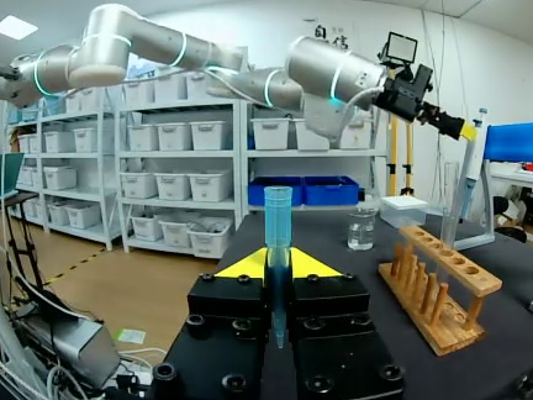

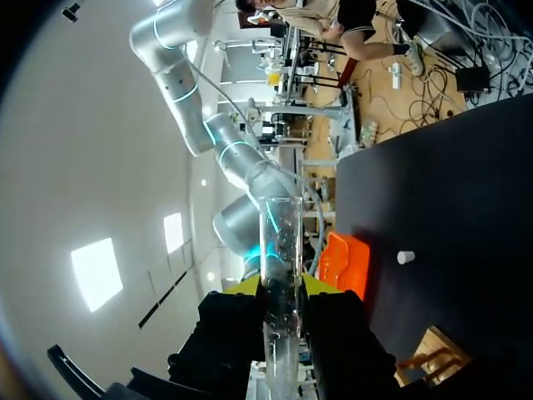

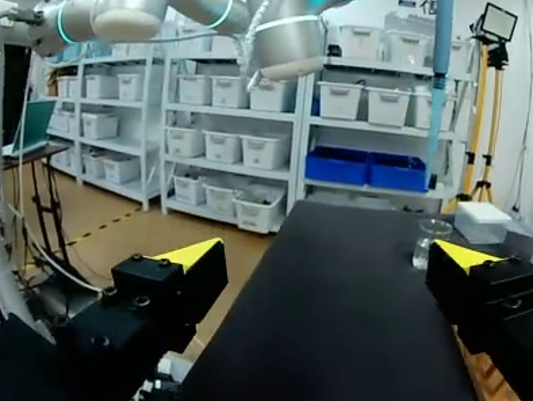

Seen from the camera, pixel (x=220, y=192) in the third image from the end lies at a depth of 7 ft.
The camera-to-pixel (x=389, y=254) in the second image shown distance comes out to 1 ft.
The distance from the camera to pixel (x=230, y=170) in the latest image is 7 ft.
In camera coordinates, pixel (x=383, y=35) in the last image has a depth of 5 ft.
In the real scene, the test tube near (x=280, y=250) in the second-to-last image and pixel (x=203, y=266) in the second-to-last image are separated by 15 ft, point to point.
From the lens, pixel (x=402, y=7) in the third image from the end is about 7 ft away.
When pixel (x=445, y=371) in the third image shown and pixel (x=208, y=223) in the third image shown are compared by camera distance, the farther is pixel (x=208, y=223) in the third image shown.
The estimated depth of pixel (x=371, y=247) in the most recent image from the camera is 2 ft.
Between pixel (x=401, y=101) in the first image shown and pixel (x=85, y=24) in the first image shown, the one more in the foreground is pixel (x=401, y=101) in the first image shown.
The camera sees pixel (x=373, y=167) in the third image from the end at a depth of 8 ft.
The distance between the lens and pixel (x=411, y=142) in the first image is 6 ft.
